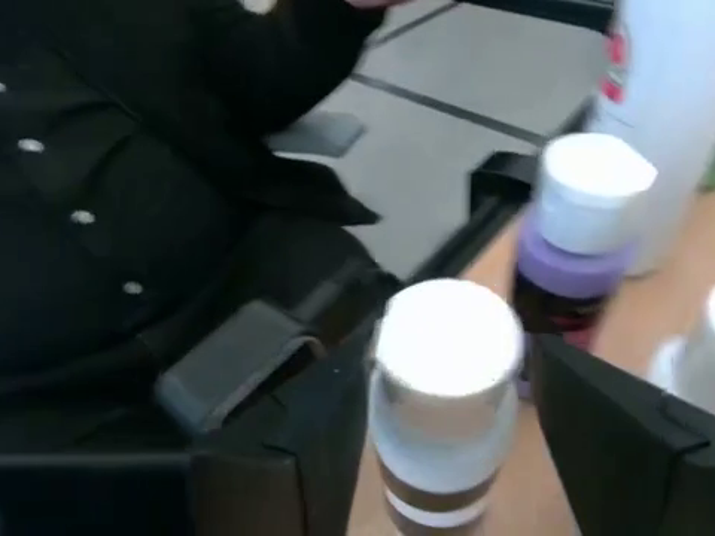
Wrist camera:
[request] With the camera held level facing south, which way from centre lies the white-capped paint bottle at (x=688, y=45), west or east? Answer in JSON.
[reply] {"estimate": "west"}
[request] Would you need to add to the white cap at (x=596, y=179)'s x-coordinate to reach the centre's x? Answer in JSON.
[reply] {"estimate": "no"}
